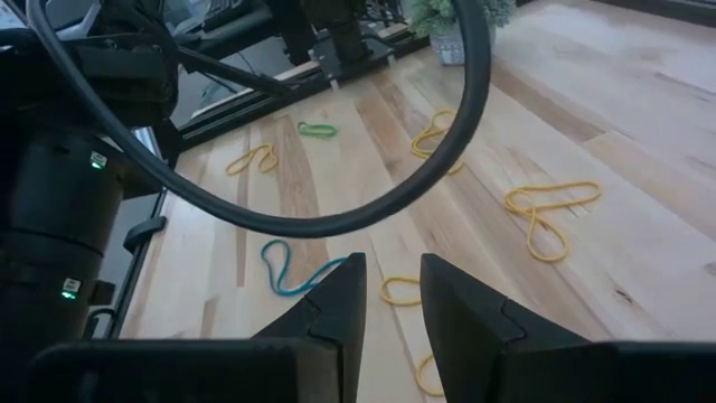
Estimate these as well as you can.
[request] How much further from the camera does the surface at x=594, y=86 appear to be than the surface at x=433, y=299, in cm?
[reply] 31.4 cm.
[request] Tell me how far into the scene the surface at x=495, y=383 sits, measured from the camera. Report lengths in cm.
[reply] 6.2 cm.
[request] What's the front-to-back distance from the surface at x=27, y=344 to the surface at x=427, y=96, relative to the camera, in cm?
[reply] 37.0 cm.
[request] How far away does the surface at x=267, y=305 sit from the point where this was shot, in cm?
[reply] 33.3 cm.
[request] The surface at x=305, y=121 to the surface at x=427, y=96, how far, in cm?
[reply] 19.4 cm.
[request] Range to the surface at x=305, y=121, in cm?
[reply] 57.8 cm.
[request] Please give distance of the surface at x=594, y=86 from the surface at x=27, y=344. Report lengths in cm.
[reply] 50.9 cm.
